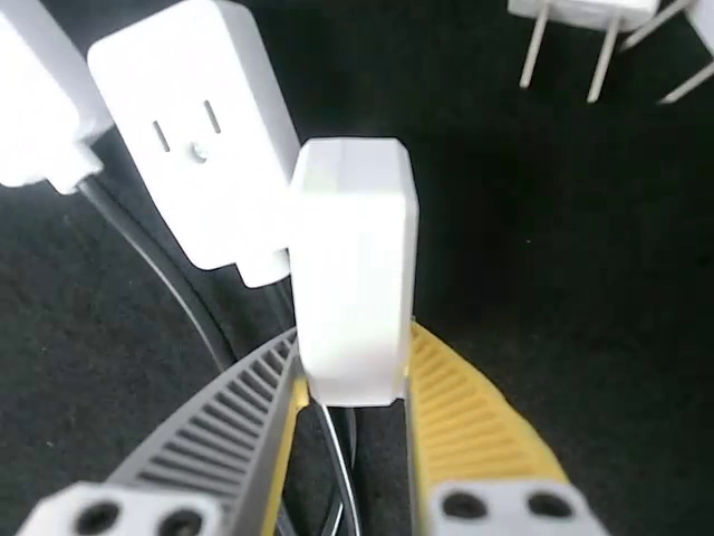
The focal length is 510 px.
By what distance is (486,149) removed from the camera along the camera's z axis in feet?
0.370

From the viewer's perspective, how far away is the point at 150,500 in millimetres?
73

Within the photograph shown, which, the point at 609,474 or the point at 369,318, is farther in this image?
the point at 609,474

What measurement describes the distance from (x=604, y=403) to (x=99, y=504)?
0.110m

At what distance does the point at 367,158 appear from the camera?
0.096 meters

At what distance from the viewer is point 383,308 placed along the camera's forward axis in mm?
97

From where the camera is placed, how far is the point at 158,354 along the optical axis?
0.470 ft

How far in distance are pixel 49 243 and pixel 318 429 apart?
9.0cm

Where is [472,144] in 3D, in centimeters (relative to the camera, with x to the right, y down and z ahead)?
(2.8, -2.6, 11.3)

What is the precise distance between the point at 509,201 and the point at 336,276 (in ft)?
0.154

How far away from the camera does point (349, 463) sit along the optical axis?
138 mm

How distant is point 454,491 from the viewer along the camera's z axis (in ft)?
0.250

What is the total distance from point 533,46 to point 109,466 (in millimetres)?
163

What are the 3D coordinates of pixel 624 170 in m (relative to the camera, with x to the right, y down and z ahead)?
(0.060, -0.020, 0.109)

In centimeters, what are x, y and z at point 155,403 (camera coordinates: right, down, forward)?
(-5.5, 4.1, 14.8)

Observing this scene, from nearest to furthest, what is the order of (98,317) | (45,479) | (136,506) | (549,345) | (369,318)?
(136,506) → (369,318) → (549,345) → (98,317) → (45,479)

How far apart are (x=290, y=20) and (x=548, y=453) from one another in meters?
0.101

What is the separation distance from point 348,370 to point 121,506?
0.160 ft

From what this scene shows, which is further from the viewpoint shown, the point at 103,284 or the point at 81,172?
the point at 103,284

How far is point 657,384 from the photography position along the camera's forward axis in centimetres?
12.0

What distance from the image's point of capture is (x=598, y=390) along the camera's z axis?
0.404 ft

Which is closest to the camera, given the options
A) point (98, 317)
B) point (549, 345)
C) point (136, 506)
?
point (136, 506)

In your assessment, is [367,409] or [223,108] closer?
[223,108]
